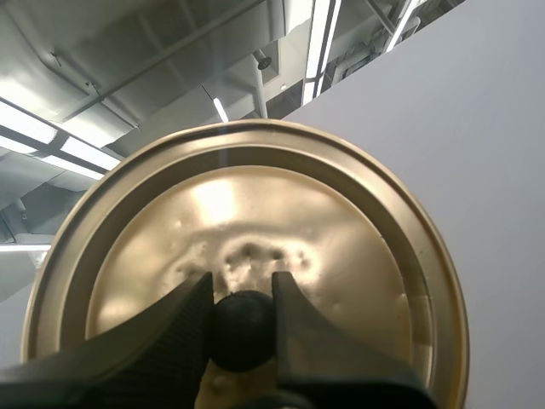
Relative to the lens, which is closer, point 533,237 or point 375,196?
point 375,196

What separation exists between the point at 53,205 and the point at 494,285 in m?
2.52

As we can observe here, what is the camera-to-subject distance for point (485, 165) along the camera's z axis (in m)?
0.34

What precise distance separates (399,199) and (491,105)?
11.99 inches

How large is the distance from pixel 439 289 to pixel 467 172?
25.6 centimetres

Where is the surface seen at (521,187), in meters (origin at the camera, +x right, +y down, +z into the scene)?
(0.241, -0.016, 0.324)

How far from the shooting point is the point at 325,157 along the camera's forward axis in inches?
5.49

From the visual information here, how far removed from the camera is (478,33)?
1.269ft

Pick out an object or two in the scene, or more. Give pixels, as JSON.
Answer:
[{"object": "gold lid", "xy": [247, 204]}]

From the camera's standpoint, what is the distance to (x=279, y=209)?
140 mm

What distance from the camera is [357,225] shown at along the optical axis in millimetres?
140

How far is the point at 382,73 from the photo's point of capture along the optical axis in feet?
1.24

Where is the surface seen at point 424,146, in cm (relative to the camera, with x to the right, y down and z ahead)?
(15.5, -6.0, 35.0)

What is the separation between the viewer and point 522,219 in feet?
1.03

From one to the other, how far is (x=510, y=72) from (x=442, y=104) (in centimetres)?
8.7

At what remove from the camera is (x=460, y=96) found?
1.193 ft

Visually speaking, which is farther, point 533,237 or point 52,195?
point 52,195

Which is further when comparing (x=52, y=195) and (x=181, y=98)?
(x=52, y=195)
